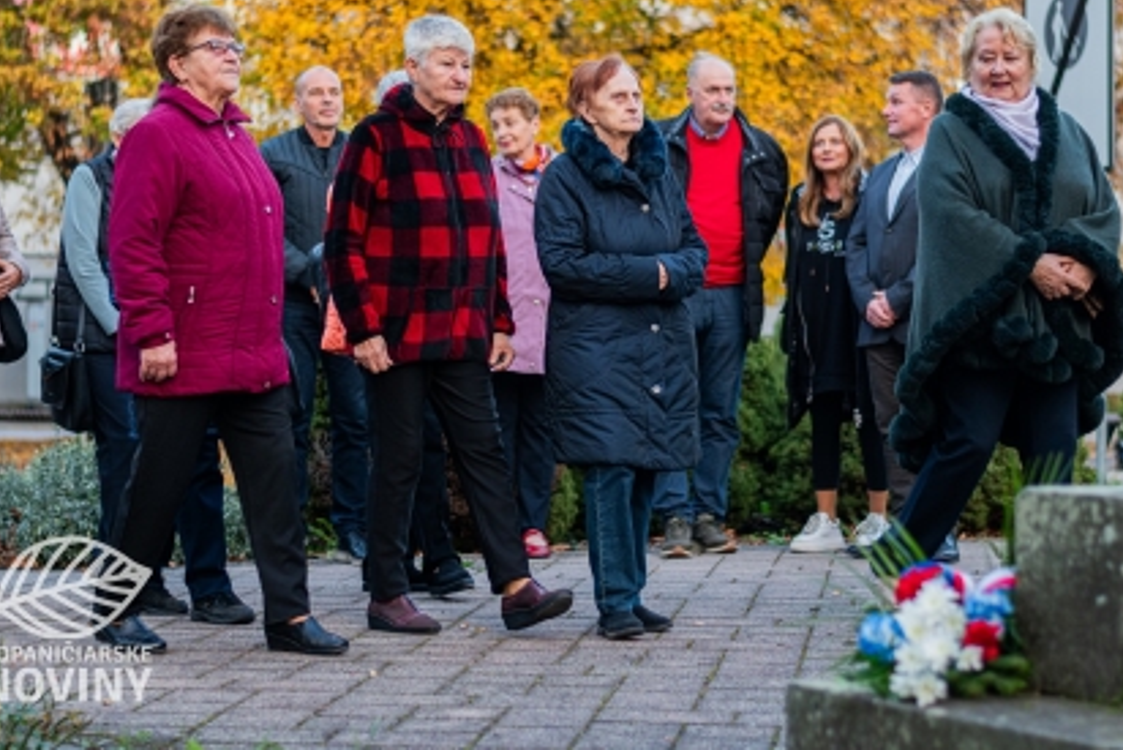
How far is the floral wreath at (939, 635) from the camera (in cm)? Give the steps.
Edge pixels: (852, 663), (1030, 663)
Real size ~ 36.7 cm
Size in the image = 1030 - 852 = 178 px
Focal length ~ 2310 px
Distance = focal length * real size / size in the image = 2310 * 36.7 / 178 = 476.3 cm
